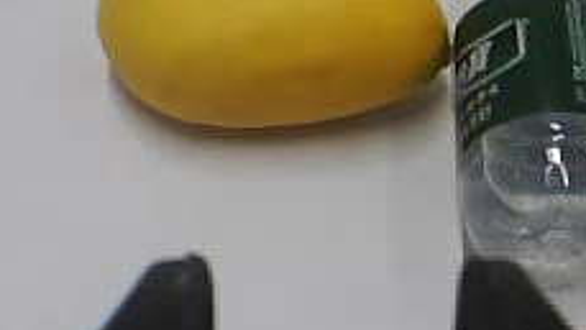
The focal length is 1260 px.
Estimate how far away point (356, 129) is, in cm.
44.2
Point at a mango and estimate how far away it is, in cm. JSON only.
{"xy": [285, 31], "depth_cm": 40.6}
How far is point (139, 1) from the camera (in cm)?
42.1
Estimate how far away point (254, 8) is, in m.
0.409
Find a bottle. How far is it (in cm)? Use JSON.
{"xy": [556, 180], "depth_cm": 37.3}
